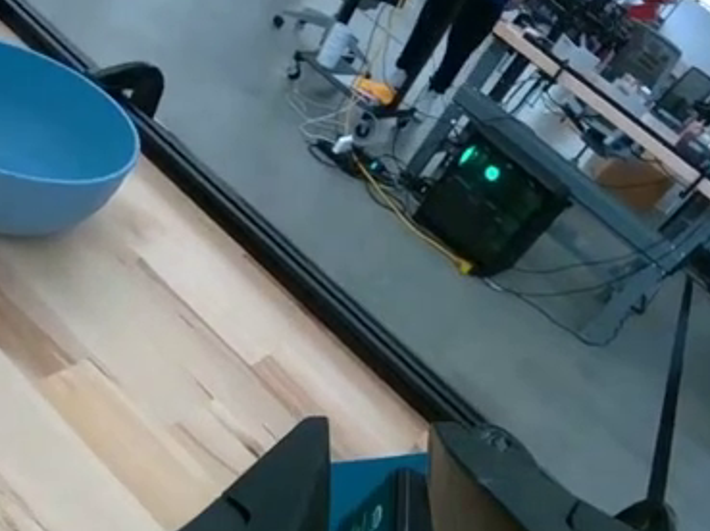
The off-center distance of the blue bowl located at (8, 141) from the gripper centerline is 23.3cm to the left.
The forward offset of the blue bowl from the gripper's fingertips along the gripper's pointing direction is 36.2cm.
